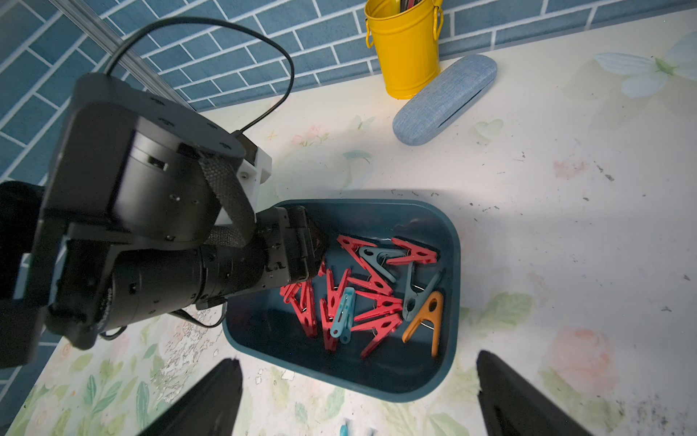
From the camera's view, which side of the red clip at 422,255, left or right, is farther from the gripper?
Answer: right
From the middle of the image, which direction, left or right, should a sideways sweep go so that it reaches the border having never met the blue case at 461,85?
Answer: left
